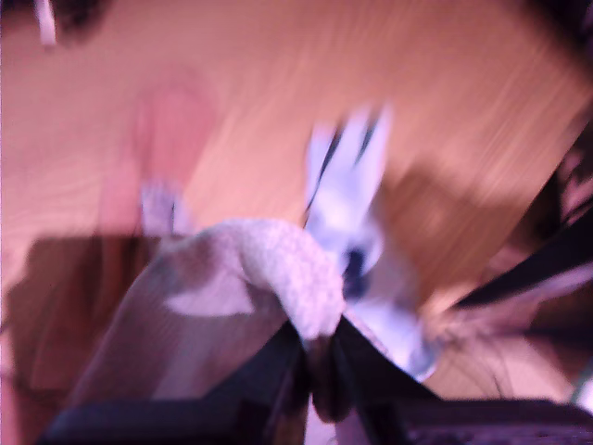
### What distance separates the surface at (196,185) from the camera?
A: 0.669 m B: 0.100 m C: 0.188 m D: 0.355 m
D

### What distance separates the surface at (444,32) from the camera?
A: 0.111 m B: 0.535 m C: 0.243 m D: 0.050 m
B

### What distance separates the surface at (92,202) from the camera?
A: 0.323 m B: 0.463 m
A

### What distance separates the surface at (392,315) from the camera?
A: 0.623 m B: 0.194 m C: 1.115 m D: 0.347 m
D

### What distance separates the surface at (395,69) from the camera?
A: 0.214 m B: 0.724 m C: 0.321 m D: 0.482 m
D

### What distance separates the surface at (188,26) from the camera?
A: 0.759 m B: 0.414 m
B

